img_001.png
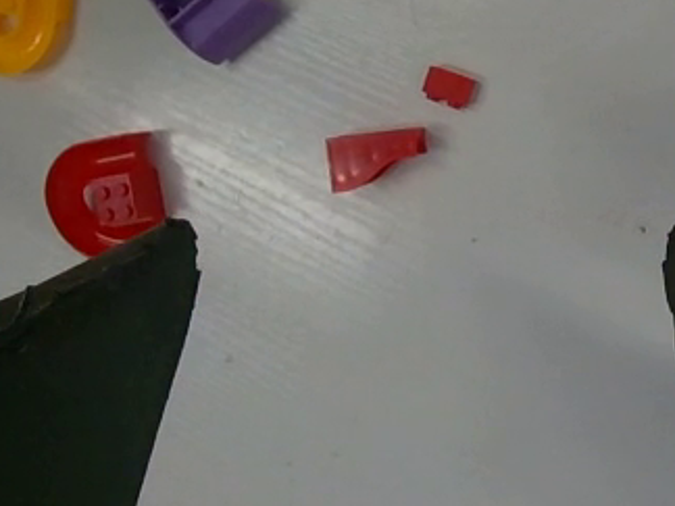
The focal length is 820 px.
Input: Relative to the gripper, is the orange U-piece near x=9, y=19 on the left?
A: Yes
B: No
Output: A
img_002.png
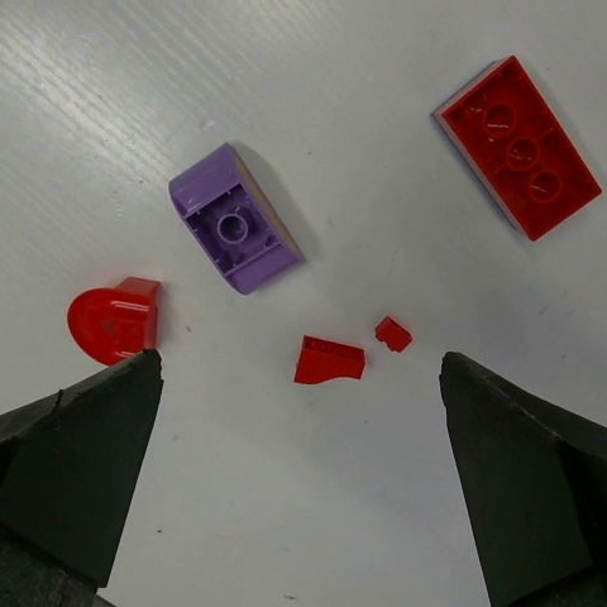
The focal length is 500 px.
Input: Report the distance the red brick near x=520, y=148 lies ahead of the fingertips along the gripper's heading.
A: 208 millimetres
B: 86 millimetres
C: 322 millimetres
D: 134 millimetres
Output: B
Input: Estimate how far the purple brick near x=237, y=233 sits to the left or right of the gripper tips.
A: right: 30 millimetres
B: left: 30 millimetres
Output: B
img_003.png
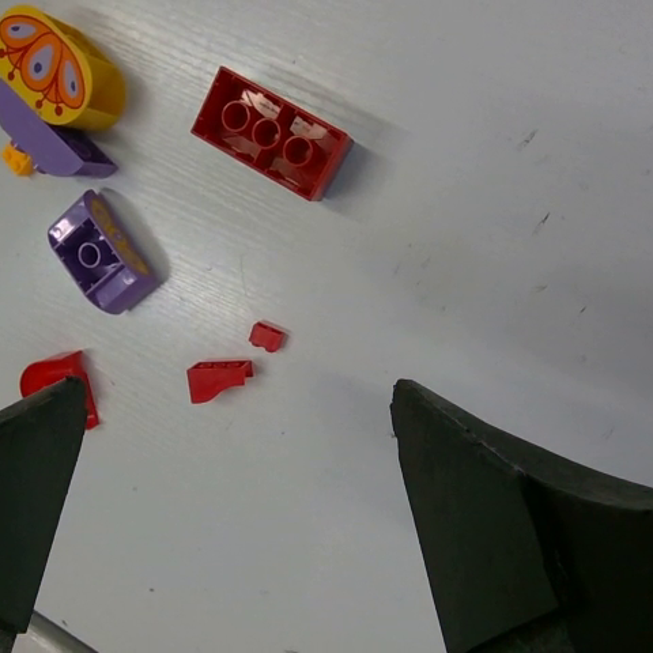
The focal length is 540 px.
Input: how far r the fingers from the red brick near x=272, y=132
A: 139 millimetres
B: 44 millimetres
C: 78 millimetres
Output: A
